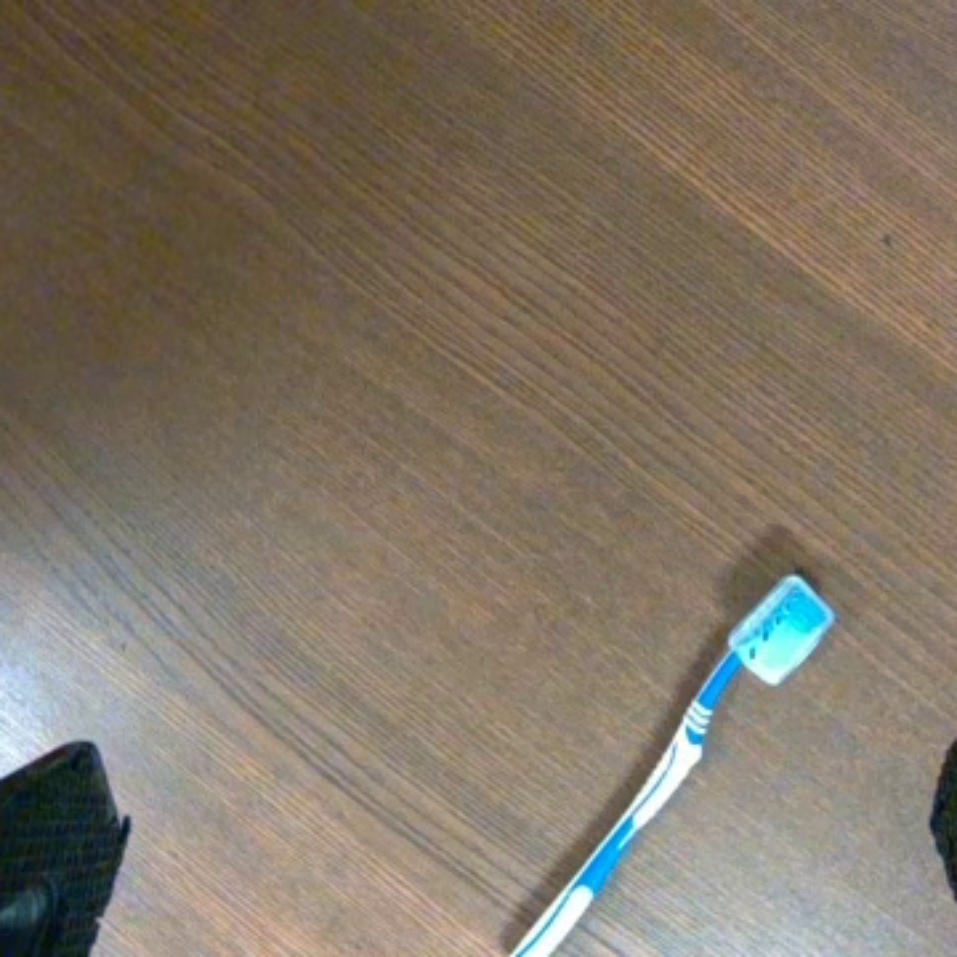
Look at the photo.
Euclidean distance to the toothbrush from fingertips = 0.238 metres
